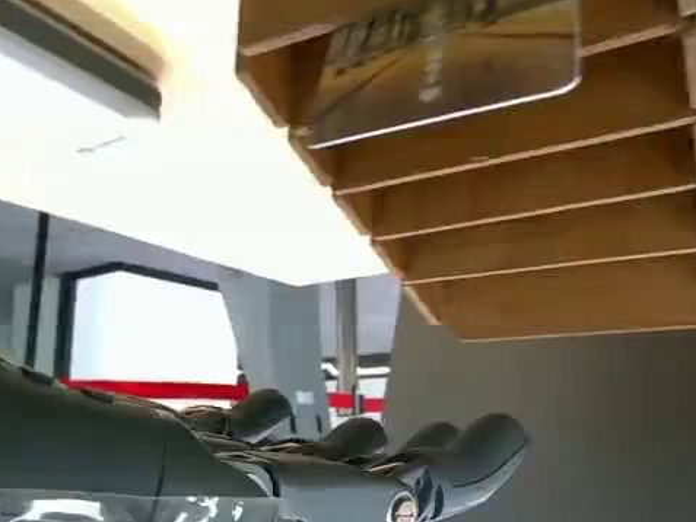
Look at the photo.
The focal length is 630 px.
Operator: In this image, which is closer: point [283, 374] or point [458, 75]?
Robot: Point [458, 75]
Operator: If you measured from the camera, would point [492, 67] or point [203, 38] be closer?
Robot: Point [492, 67]
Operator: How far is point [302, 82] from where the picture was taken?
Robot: ~17.0 centimeters
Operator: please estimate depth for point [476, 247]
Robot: ~20.6 centimeters
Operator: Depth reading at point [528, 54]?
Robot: ~10.8 centimeters
